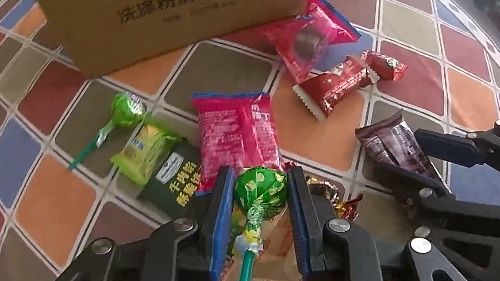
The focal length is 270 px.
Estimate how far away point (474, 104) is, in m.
0.198
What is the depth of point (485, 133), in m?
0.129
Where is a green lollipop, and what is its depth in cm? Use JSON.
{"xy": [259, 188], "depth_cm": 10.7}
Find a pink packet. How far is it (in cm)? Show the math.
Position in the image: (237, 128)
Edge pixels: (201, 144), (276, 140)
Size in the image = sqrt((276 - 201)^2 + (144 - 140)^2) = 75 px
Actual size: about 4.4 cm
Depth = focal length * actual size / size in the image = 270 * 4.4 / 75 = 15.8 cm
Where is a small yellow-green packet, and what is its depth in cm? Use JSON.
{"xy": [141, 156], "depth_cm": 15.7}
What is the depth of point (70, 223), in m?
0.140
